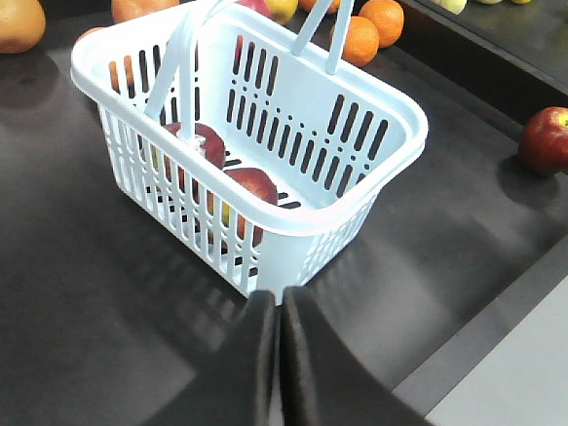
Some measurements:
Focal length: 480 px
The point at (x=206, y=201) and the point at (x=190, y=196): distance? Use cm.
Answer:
Just about 2.0 cm.
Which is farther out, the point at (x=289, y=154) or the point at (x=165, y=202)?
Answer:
The point at (x=289, y=154) is further.
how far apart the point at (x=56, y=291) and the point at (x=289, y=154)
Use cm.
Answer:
roughly 26.4 cm
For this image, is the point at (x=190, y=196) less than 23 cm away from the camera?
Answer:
nope
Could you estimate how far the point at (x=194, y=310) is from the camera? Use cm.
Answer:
Maybe 41.7 cm.
